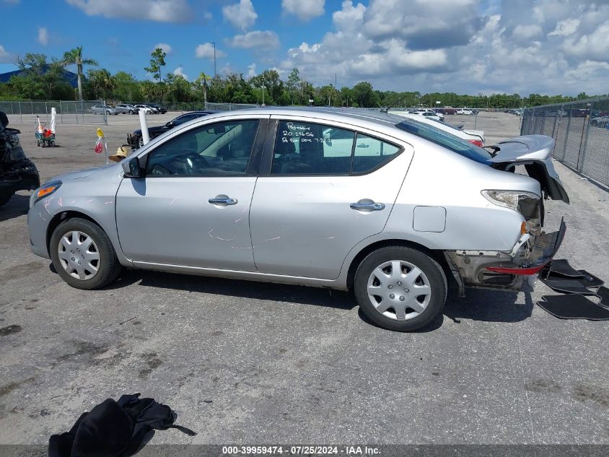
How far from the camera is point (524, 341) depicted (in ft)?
13.5

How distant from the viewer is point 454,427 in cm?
301

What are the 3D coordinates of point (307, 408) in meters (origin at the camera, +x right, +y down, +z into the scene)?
(0.02, 1.11, 3.19)

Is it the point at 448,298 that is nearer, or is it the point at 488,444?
the point at 488,444

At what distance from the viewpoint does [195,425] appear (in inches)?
119

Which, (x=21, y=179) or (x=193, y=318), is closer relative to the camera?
(x=193, y=318)

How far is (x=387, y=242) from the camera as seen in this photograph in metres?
4.12

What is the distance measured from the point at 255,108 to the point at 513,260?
2576 millimetres

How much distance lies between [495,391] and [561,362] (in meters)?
0.73

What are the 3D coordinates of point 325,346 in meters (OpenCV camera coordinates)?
(0.16, 0.91, 4.00)

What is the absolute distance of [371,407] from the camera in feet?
10.5

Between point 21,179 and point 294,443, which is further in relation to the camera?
point 21,179

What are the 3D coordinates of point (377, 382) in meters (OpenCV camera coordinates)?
(0.49, 1.04, 3.48)

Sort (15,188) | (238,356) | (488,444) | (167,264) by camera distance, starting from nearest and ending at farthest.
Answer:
1. (488,444)
2. (238,356)
3. (167,264)
4. (15,188)

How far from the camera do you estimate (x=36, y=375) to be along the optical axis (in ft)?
11.7

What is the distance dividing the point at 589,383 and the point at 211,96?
3091 inches

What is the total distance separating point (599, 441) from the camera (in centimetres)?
289

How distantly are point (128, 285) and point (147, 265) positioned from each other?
1.87 ft

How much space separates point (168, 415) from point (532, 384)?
7.80ft

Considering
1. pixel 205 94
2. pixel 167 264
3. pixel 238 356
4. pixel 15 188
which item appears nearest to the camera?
pixel 238 356

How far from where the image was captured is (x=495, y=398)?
3.31m

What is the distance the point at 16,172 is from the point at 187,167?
199 inches

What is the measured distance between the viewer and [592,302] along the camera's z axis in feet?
16.0
